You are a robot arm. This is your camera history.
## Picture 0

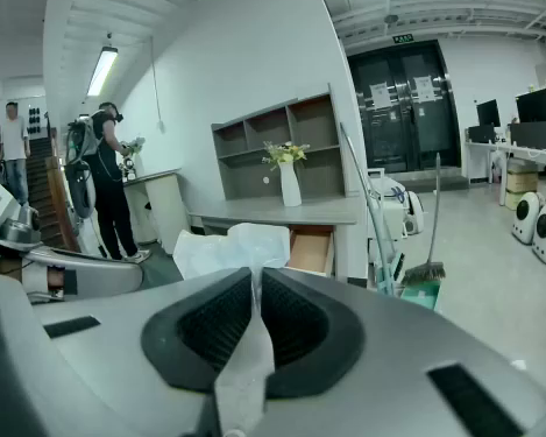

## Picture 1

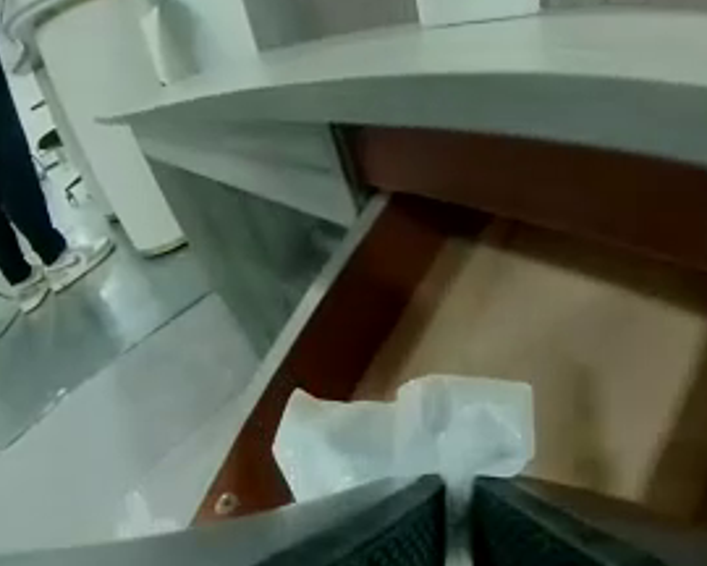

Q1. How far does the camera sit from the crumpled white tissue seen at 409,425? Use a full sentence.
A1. In camera coordinates, the crumpled white tissue seen at 409,425 has a depth of 0.12 meters.

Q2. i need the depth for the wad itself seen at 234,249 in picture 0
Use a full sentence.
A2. The camera sees the wad itself seen at 234,249 in picture 0 at a depth of 0.12 meters.

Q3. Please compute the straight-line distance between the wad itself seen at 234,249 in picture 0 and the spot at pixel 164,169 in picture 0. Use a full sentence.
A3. A straight line from the wad itself seen at 234,249 in picture 0 to the spot at pixel 164,169 in picture 0 would be 2.28 meters long.

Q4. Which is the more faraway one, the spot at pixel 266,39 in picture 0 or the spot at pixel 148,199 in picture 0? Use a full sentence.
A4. Between the spot at pixel 266,39 in picture 0 and the spot at pixel 148,199 in picture 0, the one lying at greater depth is the spot at pixel 148,199 in picture 0.

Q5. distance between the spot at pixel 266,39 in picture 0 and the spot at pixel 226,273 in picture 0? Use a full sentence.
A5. Going straight from the spot at pixel 266,39 in picture 0 to the spot at pixel 226,273 in picture 0 covers 1.43 meters.

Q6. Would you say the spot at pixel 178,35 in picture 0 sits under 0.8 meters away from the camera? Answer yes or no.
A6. no

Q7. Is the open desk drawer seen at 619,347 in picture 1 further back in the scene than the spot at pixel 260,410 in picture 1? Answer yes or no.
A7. no

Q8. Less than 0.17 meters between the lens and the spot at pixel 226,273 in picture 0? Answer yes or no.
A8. yes

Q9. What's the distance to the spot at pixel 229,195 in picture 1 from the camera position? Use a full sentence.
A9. From the lens, the spot at pixel 229,195 in picture 1 is about 0.79 meters away.

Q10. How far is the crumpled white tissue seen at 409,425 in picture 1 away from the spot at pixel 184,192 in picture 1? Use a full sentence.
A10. Taking depth into account, the crumpled white tissue seen at 409,425 in picture 1 and the spot at pixel 184,192 in picture 1 are 0.73 meters apart.

